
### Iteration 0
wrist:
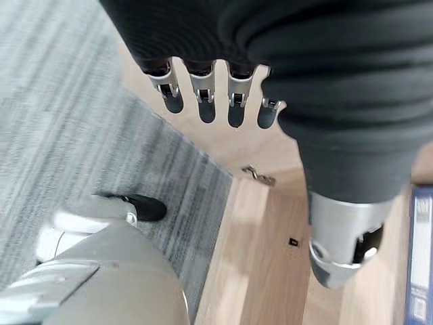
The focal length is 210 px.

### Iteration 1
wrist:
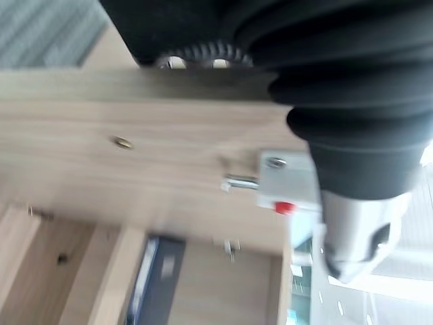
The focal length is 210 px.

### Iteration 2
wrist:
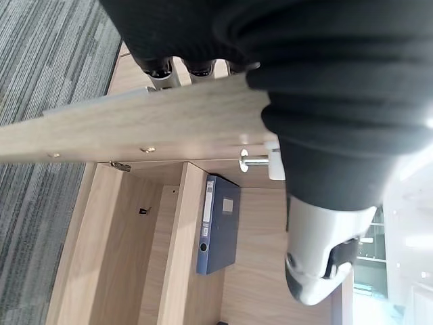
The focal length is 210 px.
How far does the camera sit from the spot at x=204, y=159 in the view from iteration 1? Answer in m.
0.148
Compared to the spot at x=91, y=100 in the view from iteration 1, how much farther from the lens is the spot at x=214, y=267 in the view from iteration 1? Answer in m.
0.475
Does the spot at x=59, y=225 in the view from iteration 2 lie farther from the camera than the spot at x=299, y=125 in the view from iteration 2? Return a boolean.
True
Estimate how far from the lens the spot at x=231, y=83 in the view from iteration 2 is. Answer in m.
0.104
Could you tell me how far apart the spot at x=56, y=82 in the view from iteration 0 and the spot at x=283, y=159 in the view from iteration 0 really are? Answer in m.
0.592
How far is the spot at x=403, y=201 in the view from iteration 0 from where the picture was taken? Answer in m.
0.327
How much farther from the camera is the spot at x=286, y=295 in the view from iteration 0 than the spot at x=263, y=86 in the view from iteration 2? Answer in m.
0.596
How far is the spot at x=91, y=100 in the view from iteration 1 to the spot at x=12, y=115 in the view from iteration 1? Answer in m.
0.082
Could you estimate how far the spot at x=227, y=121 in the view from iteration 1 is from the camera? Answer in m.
0.106
